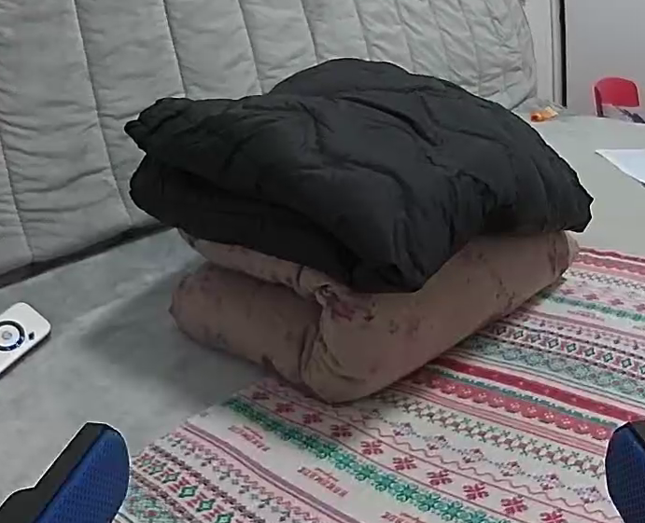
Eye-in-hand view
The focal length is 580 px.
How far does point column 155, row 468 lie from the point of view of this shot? 15.3 inches
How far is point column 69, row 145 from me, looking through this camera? 25.0 inches
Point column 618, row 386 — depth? 16.5 inches
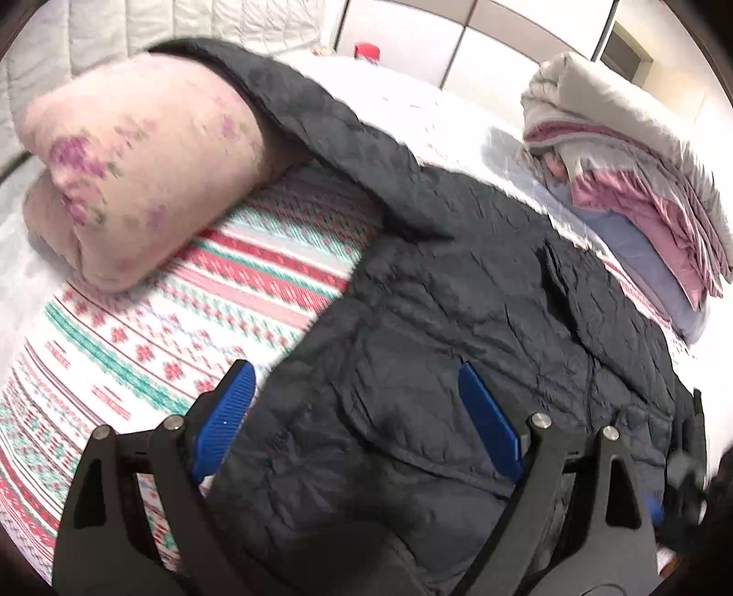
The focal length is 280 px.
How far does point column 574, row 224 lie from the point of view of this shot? 18.3 inches
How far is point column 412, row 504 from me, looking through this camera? 5.3 inches
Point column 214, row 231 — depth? 9.5 inches
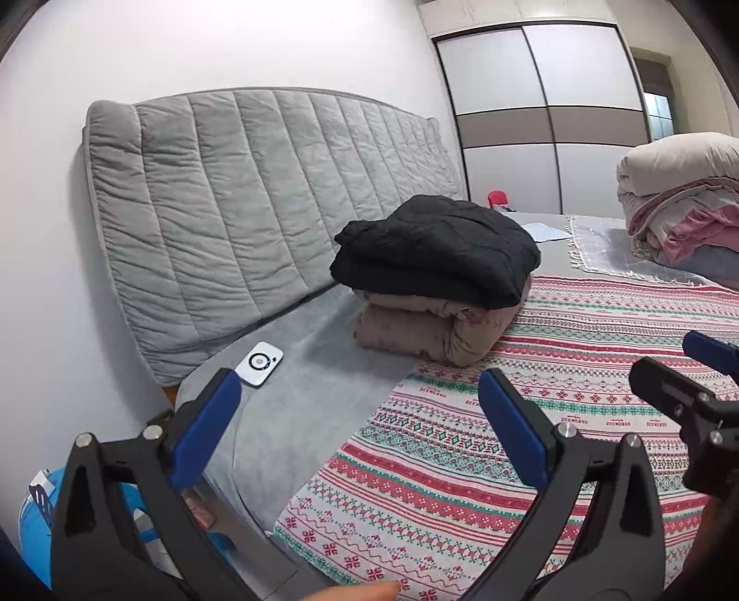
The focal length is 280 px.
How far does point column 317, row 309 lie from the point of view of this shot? 26.5 inches
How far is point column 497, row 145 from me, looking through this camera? 73.8 inches
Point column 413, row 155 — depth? 45.9 inches
